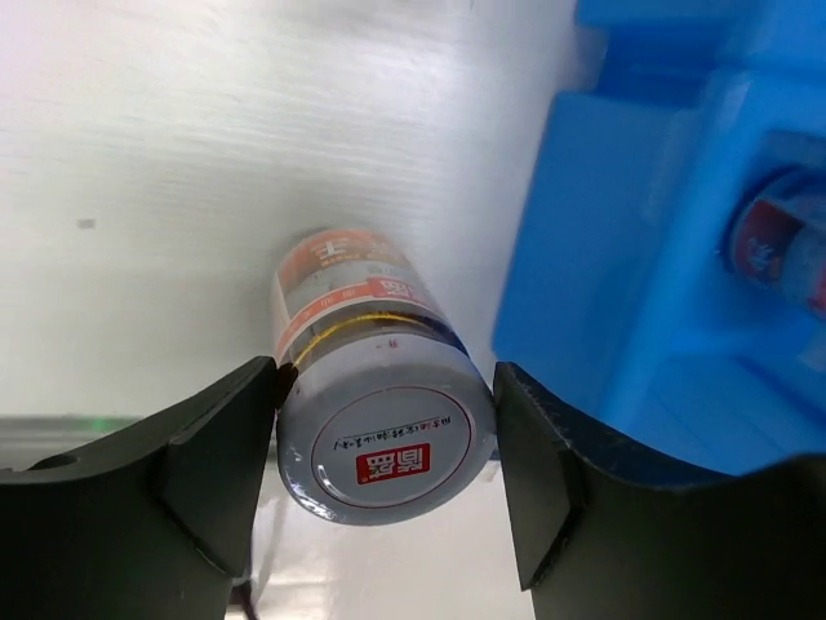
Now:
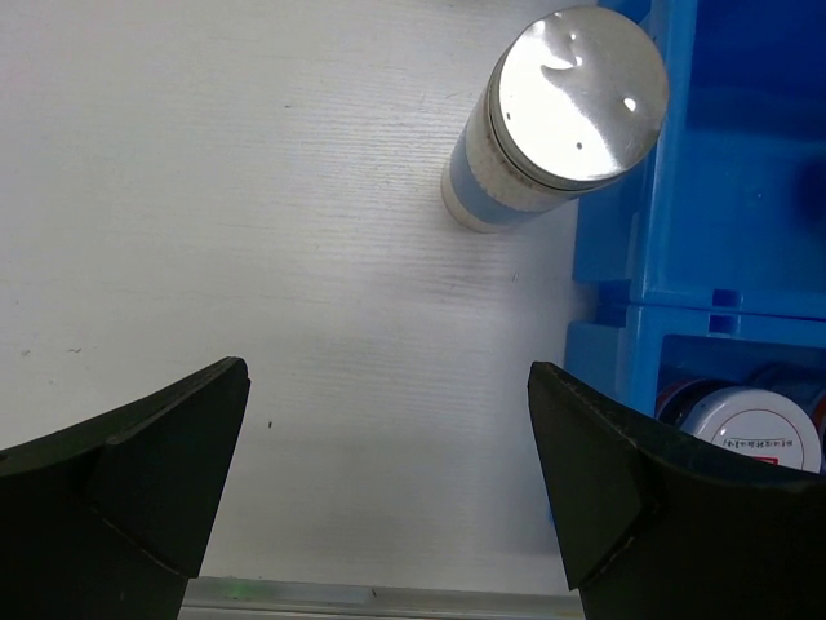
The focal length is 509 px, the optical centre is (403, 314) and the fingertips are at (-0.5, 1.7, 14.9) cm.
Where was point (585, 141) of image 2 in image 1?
out of view
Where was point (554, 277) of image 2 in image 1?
[541, 13]
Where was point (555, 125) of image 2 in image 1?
out of view
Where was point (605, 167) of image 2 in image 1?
out of view
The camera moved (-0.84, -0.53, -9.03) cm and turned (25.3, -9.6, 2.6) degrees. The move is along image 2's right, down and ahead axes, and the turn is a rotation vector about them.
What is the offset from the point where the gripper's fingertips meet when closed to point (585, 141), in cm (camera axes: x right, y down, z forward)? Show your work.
In image 1: out of view, so can't triangulate
Estimated depth ≈ 16.5 cm
Right of the camera = (x − centre x) × depth ÷ focal length = (585 − 403) × 16.5 ÷ 509 = 5.9 cm
Down from the camera = (y − centre y) × depth ÷ focal length = (141 − 314) × 16.5 ÷ 509 = -5.6 cm
From the fingertips = (right, down, depth) − fingertips = (5.9, -5.6, 16.5) − (-0.5, 1.7, 14.9) = (6.4, -7.3, 1.6) cm
Between the fingers? no
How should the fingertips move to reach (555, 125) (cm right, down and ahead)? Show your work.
In image 1: out of view, so can't triangulate
Estimated depth ≈ 16.5 cm
Right of the camera = (x − centre x) × depth ÷ focal length = (555 − 403) × 16.5 ÷ 509 = 4.9 cm
Down from the camera = (y − centre y) × depth ÷ focal length = (125 − 314) × 16.5 ÷ 509 = -6.1 cm
From the fingertips = (right, down, depth) − fingertips = (4.9, -6.1, 16.5) − (-0.5, 1.7, 14.9) = (5.4, -7.8, 1.6) cm
Between the fingers? no
